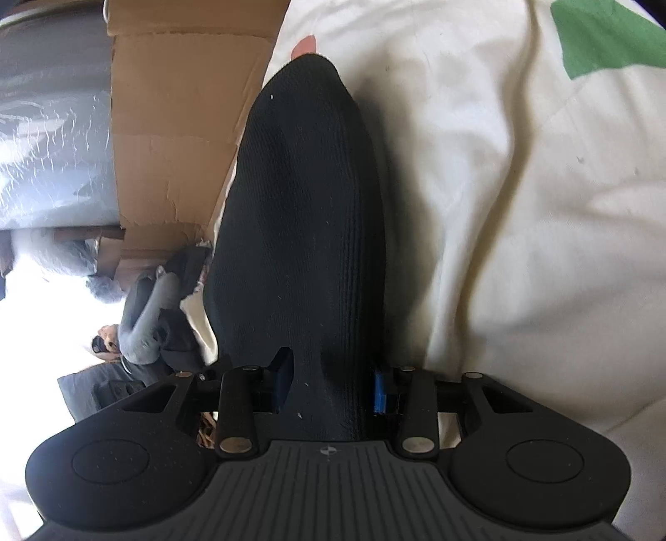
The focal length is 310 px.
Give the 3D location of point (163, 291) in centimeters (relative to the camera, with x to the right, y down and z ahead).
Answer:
(-37.9, 2.0, 63.9)

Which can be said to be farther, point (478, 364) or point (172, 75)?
point (172, 75)

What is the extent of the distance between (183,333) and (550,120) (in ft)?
2.06

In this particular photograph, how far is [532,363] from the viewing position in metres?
0.08

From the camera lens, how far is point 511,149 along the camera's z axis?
0.08m

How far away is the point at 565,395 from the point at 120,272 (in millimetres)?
914

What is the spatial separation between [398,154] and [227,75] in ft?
1.03

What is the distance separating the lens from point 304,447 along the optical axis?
55mm

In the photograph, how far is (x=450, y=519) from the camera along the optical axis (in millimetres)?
36

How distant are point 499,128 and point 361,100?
0.301 feet

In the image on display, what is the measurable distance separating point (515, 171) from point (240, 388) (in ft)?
0.35

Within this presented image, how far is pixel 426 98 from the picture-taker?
0.11m

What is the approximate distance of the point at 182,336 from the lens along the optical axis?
55.8 cm

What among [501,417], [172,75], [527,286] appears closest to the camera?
[501,417]

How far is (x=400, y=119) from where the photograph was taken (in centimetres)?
12.6

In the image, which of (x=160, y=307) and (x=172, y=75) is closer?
(x=172, y=75)

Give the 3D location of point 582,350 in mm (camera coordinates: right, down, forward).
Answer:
(72, 19, 63)

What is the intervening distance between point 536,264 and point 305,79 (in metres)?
0.12

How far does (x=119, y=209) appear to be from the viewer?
1.707 feet

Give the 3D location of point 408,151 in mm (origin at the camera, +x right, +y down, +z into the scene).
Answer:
(36, -58, 124)

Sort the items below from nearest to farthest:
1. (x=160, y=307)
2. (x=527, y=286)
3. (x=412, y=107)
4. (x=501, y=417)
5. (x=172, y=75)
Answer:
(x=501, y=417) → (x=527, y=286) → (x=412, y=107) → (x=172, y=75) → (x=160, y=307)

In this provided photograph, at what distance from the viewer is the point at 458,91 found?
0.10 metres

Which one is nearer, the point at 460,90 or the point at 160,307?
the point at 460,90
